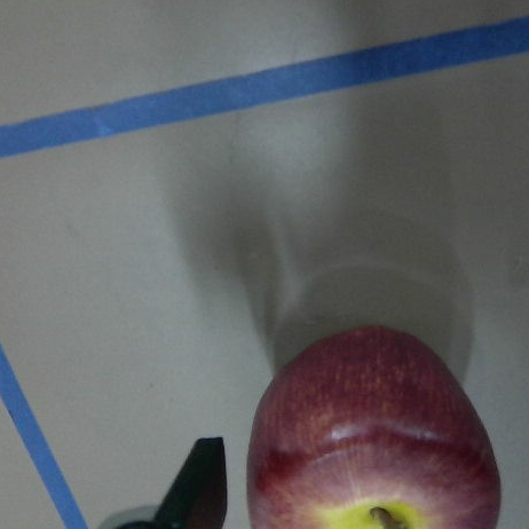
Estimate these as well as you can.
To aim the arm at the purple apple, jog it 5 mm left and 9 mm up.
